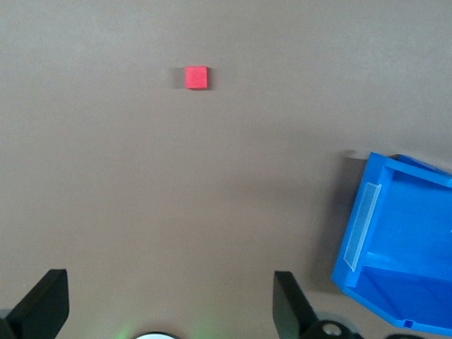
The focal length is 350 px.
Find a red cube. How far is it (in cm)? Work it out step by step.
Pixel: (195, 74)
Opposite edges: (196, 66), (196, 88)
Apparent size = 88 − 66 = 22 px
True size ≈ 3.6 cm
Depth = focal length × true size / apparent size = 350 × 3.6 / 22 = 57.3 cm
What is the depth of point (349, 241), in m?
0.61
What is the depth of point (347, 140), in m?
0.60
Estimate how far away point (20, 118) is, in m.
0.62
